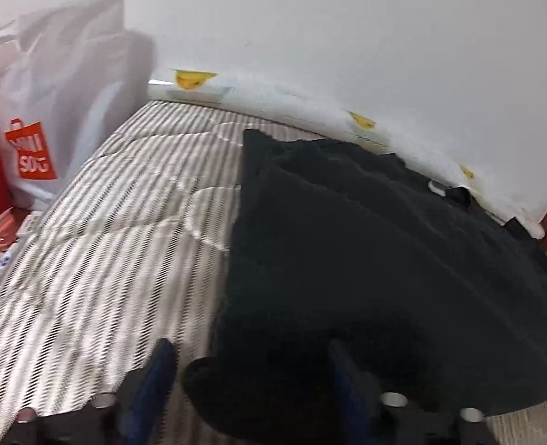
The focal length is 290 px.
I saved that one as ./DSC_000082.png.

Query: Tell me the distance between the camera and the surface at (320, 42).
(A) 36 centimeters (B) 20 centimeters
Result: A
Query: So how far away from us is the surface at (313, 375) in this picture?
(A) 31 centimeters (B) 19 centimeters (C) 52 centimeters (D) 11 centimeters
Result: D
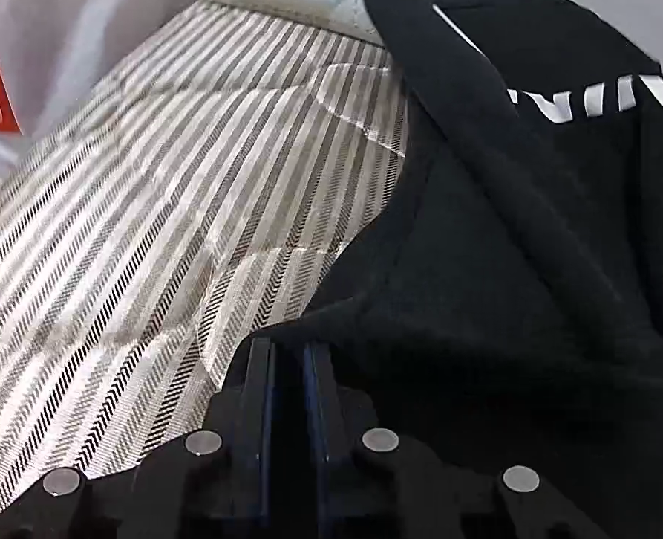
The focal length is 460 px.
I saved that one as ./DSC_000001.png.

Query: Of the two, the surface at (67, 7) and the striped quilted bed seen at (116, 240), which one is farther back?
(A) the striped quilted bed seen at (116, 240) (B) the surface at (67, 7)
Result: B
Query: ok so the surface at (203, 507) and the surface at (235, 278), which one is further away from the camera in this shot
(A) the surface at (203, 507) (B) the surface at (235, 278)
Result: B
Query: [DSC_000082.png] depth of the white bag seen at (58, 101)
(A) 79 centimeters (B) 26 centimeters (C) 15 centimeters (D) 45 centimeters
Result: B
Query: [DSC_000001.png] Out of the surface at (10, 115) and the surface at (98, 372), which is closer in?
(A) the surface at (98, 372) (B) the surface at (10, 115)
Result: A
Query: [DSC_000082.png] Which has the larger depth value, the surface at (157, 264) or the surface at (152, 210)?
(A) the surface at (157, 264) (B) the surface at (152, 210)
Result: B
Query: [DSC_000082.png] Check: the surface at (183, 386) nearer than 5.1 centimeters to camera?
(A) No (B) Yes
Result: A
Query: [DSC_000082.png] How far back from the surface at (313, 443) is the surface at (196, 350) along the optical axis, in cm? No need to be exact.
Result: 2 centimeters
